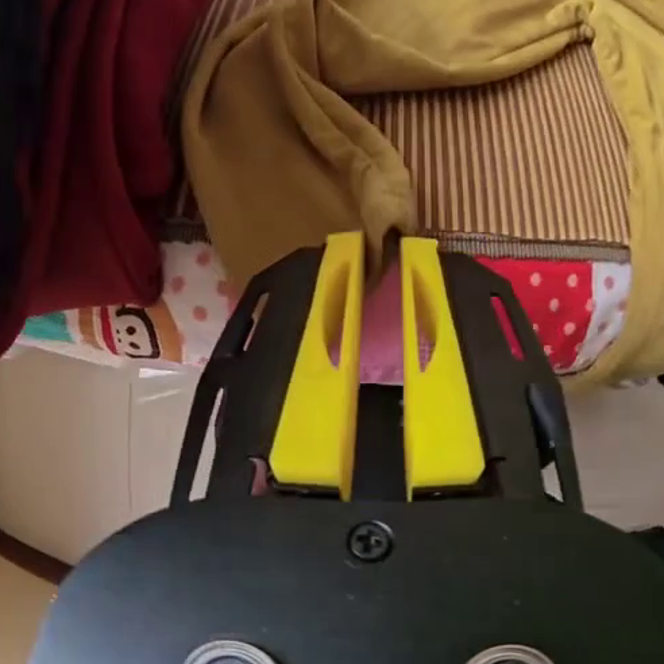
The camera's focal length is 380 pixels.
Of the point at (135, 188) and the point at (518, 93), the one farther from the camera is the point at (518, 93).
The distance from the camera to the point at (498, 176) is 30.7 centimetres.
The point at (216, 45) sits 27.8 centimetres from the camera.
